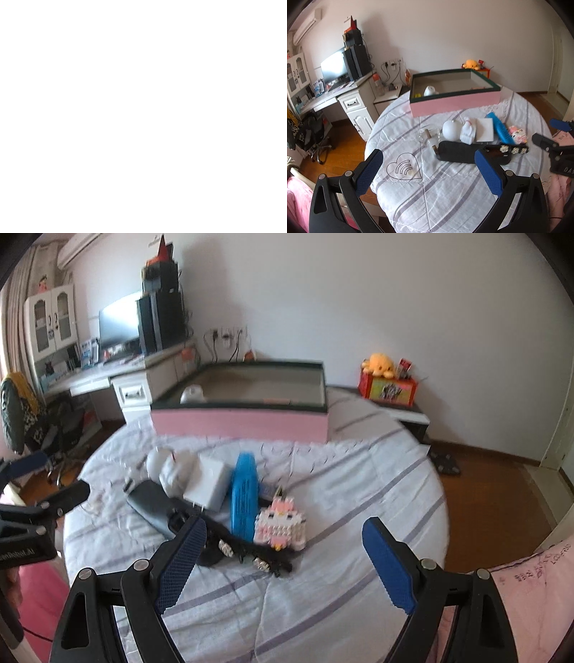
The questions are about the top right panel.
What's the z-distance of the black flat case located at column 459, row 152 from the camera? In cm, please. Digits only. 18.9
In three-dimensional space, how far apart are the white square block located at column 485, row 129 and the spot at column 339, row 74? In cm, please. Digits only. 159.6
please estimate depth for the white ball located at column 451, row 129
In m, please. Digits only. 0.202
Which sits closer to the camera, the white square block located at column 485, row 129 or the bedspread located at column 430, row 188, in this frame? bedspread
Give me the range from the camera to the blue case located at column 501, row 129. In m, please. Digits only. 0.196
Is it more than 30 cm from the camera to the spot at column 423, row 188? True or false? false
